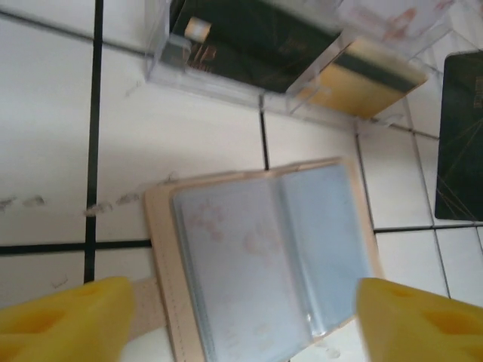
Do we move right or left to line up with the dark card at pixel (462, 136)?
right

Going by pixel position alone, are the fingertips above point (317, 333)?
yes

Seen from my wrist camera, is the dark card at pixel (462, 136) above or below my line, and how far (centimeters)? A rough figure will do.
3 centimeters up

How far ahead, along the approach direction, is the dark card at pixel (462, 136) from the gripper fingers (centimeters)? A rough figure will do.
7 centimeters

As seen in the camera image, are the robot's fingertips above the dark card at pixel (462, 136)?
no

